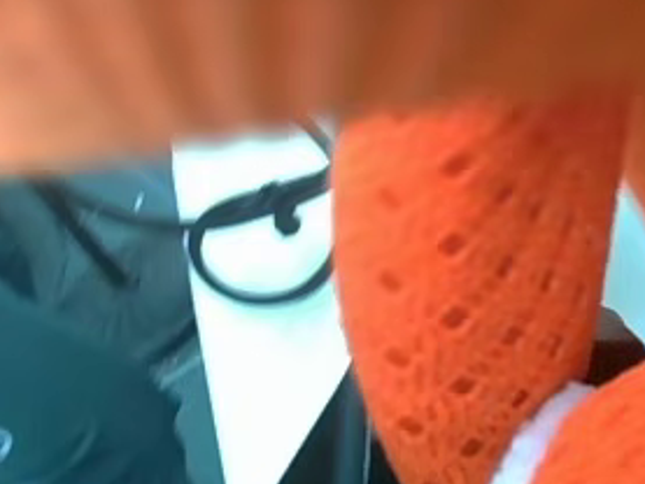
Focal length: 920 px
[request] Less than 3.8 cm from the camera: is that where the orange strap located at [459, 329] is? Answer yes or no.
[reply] no
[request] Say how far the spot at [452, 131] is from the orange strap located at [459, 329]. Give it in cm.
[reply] about 1.4 cm
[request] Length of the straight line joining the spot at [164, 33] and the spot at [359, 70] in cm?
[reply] about 1.8 cm
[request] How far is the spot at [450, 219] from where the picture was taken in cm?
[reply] about 6.2 cm
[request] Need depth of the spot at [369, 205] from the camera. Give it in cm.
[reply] about 6.5 cm
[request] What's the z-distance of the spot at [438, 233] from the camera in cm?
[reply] about 6.2 cm
